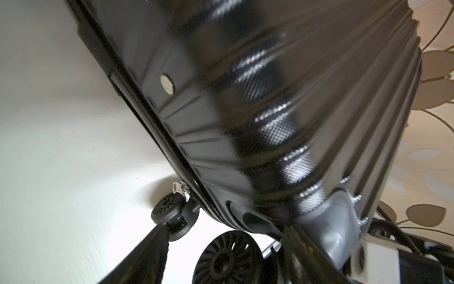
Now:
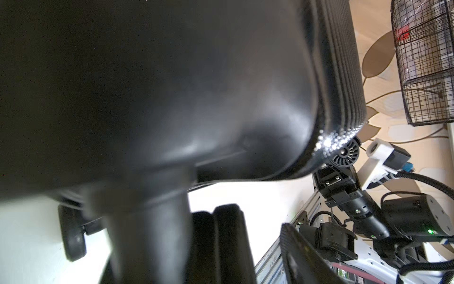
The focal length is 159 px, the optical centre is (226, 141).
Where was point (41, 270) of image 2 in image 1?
[53, 253]
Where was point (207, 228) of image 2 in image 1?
moved
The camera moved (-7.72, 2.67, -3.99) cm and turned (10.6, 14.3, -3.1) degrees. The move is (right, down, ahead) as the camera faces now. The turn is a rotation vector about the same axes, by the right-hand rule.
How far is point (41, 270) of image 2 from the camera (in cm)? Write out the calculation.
Same point in image 1: (53, 253)
Lens distortion: small, but non-square pixels can throw off triangulation
Depth ≈ 14.5 cm
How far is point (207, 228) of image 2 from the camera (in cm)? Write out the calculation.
Same point in image 1: it moved, so can't triangulate
Depth ≈ 6.6 cm
